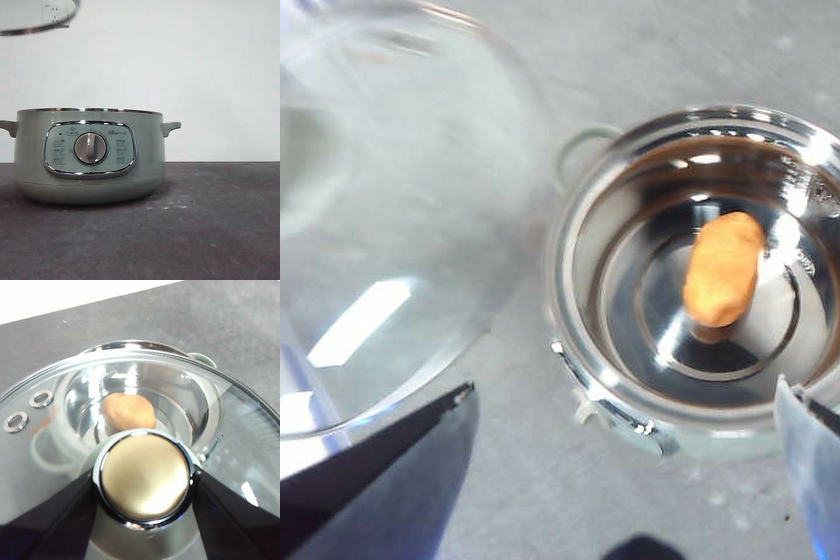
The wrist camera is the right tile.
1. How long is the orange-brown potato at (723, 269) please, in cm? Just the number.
9.0
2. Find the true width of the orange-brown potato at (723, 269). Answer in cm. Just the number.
5.2
